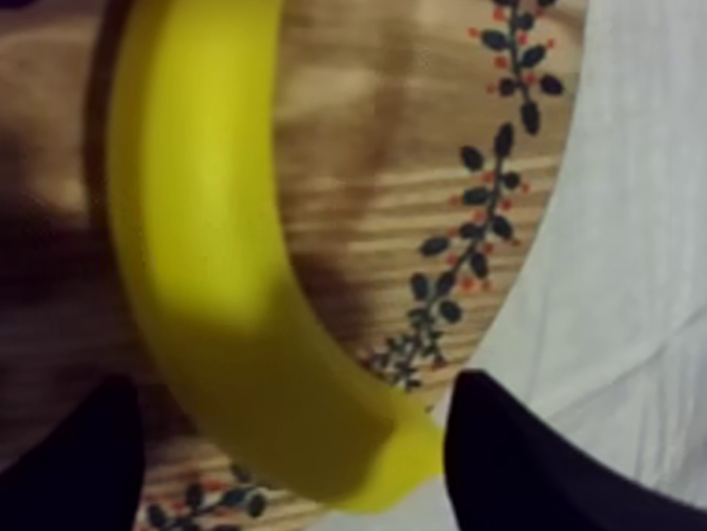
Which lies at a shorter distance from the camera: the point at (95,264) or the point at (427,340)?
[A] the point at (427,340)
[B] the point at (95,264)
[B] the point at (95,264)
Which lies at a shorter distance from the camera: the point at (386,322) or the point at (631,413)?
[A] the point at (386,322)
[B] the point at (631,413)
[A] the point at (386,322)
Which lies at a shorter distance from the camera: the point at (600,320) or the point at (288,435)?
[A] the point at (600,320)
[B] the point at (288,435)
[B] the point at (288,435)
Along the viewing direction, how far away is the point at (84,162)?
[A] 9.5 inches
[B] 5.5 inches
[B] 5.5 inches
